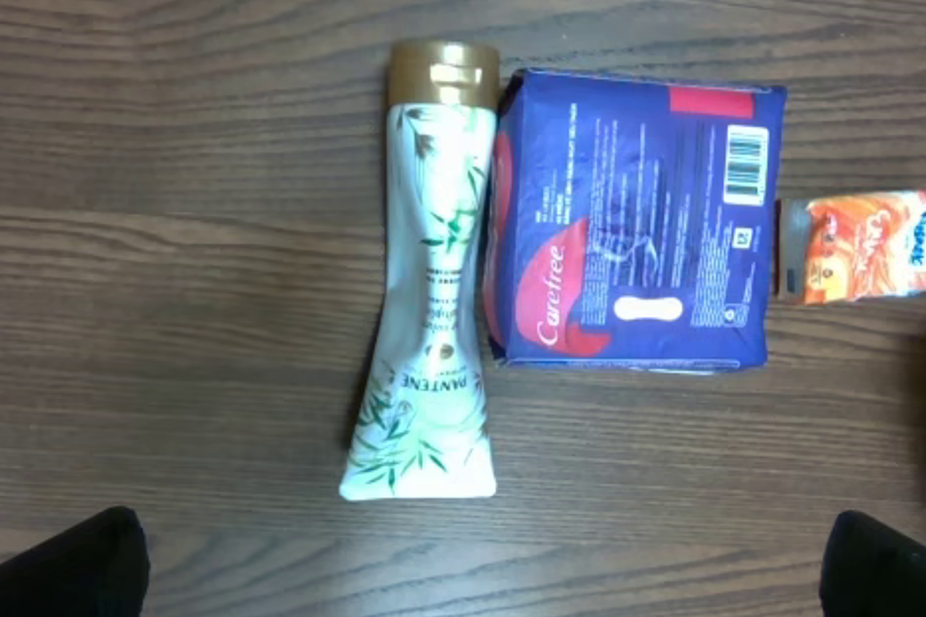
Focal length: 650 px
Which way should the snack packet near x=859, y=246 slide to get closer to the centre of the photo, left or right?
left
To avoid crossing, the arm entering from the image's left edge should take which object, the snack packet near x=859, y=246 or the blue pack near x=629, y=235?
the blue pack
